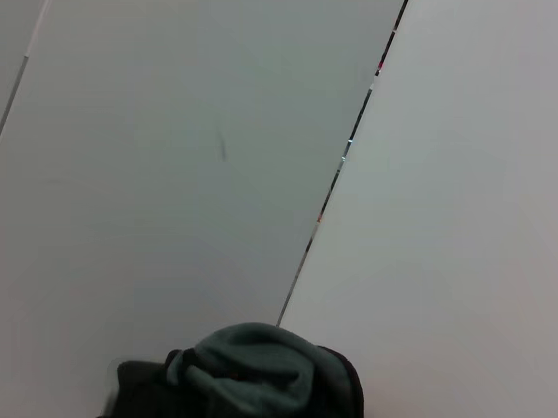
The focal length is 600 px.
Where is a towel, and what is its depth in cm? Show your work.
Pixel: (250, 373)
Endpoints: (117, 370), (355, 370)
Apparent size = 355 - 117 = 238 px
Actual size ≈ 22.0 cm
Distance = focal length * actual size / apparent size = 600 * 22.0 / 238 = 55.5 cm
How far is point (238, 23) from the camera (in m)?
0.698
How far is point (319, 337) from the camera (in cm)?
73.5
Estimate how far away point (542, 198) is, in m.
0.549
